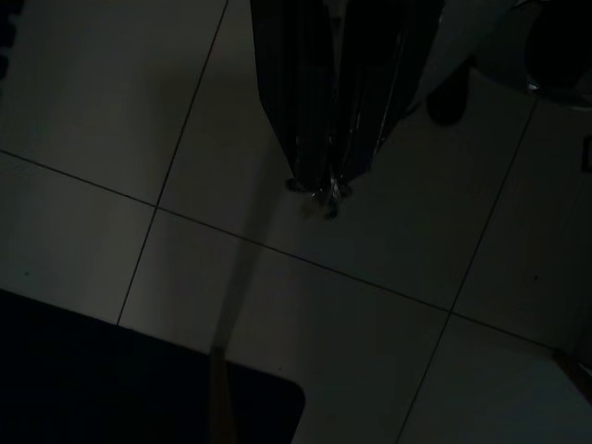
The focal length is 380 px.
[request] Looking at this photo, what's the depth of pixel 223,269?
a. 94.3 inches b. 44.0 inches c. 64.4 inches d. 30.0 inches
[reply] d
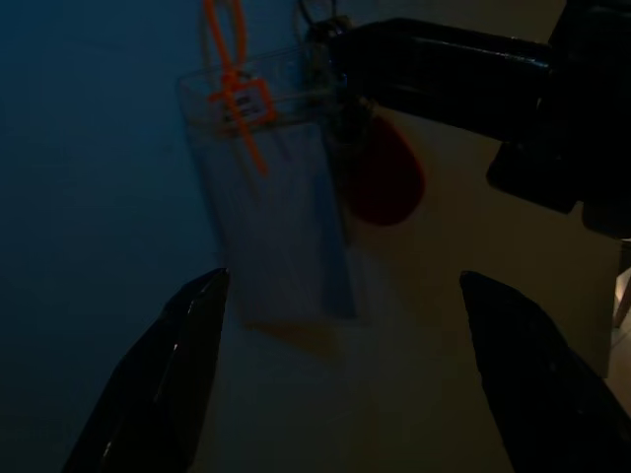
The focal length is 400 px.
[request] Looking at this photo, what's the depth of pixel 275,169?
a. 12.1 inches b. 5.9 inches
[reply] b
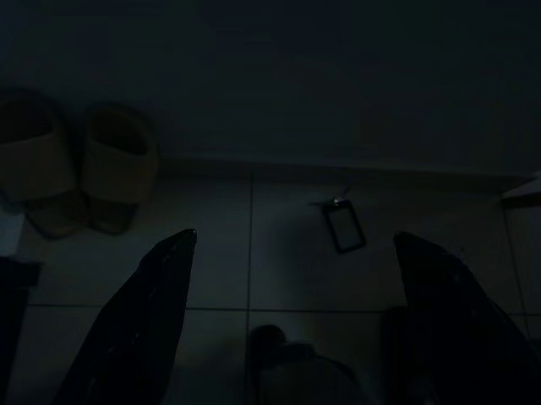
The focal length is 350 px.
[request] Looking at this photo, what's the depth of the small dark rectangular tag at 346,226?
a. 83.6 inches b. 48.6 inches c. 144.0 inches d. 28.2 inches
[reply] d
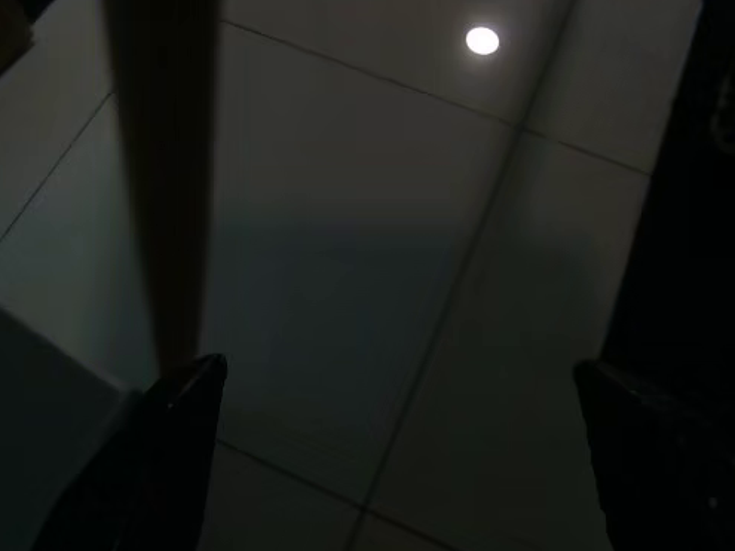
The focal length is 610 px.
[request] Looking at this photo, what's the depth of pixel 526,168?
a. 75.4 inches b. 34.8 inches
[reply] b
